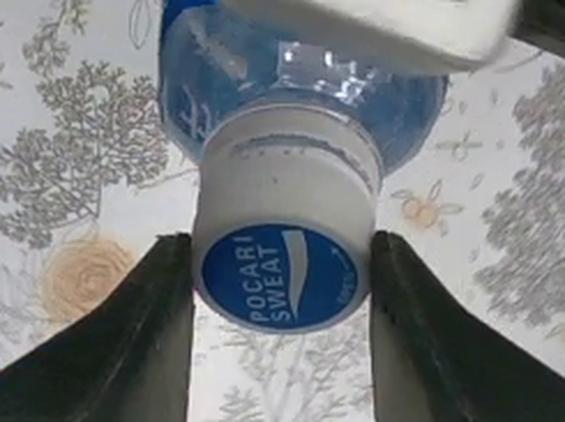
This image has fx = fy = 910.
Is the blue-white cap @ (289, 174) skinnier than 6 cm?
A) No B) Yes

B) Yes

Down or up in the picture: which way must the blue-white cap @ (289, 174) go to end up at the label @ (275, 277)?
A) down B) up

A) down

Taking the label @ (275, 277) as the starting point, is the bottle @ (296, 127) up or down in the frame?
A) down B) up

B) up

